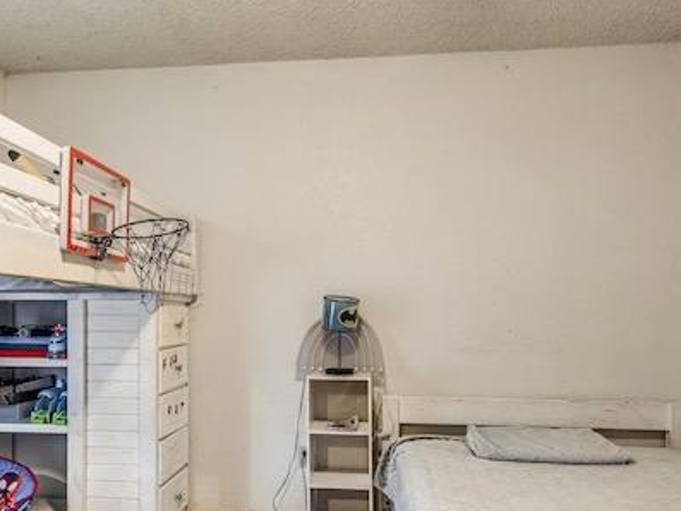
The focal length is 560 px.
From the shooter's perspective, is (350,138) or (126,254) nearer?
(126,254)

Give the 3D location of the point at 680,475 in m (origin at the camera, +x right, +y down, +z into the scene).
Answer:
(1.29, 0.85, 2.15)

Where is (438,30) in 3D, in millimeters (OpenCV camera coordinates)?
(462, -1078, 2859)

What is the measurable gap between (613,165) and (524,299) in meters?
0.81

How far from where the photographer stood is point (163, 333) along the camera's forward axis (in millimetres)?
2670

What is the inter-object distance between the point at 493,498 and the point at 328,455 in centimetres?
132

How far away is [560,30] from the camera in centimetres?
289

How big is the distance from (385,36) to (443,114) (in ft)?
1.64

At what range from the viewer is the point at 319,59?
3132 millimetres

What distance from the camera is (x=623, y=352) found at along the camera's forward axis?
2.92 metres

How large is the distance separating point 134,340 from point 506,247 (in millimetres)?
1964

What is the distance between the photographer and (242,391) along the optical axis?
9.82 feet

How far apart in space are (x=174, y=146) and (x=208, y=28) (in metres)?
0.68

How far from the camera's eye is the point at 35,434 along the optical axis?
2997mm

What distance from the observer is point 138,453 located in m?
2.57

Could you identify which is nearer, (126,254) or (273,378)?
(126,254)

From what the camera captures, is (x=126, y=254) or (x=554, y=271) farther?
(x=554, y=271)

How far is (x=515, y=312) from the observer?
2.97 metres

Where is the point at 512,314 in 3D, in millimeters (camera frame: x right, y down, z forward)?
(891, 321, 2972)

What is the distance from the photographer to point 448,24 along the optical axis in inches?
111

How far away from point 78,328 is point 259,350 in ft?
3.10
